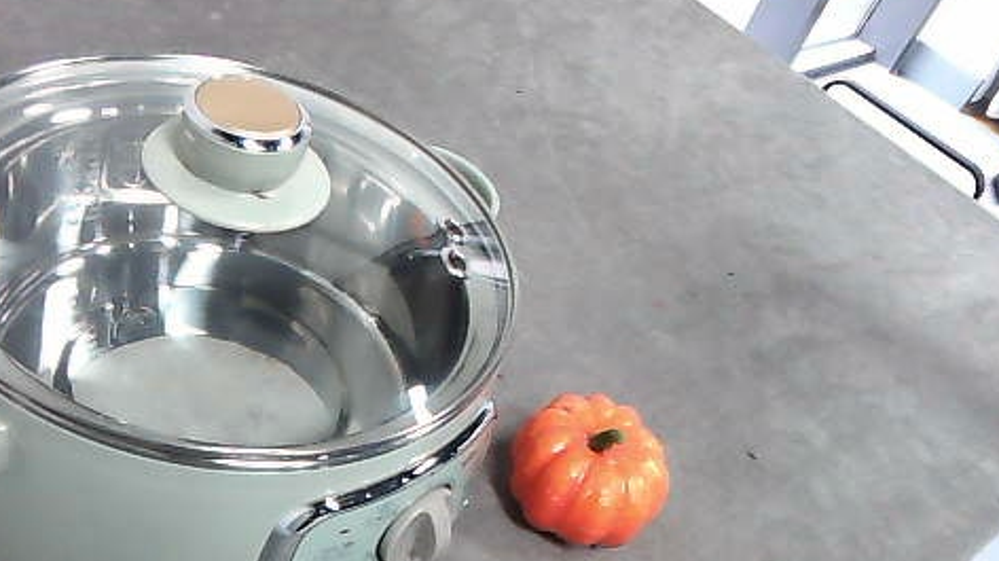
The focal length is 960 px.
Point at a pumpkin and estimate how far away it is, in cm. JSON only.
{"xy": [591, 471], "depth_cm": 48.1}
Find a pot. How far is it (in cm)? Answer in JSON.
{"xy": [200, 312], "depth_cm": 51.7}
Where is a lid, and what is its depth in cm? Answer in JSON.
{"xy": [92, 202], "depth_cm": 44.5}
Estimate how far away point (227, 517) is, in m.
0.335
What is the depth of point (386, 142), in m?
0.462
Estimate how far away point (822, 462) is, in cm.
60.3
